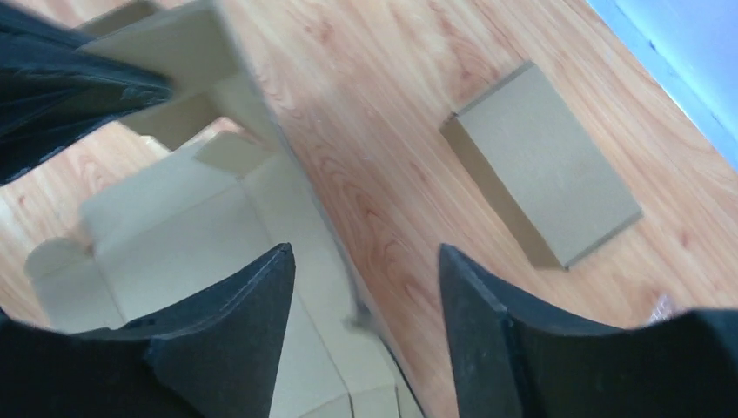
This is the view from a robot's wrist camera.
distance from camera to the small cardboard box seen at (552,186)? Answer in a sentence.
=> The depth is 34.4 centimetres.
Okay, and how long is the small cardboard box seen at (552,186)? Tell me briefly.
=> Somewhere around 17.5 centimetres.
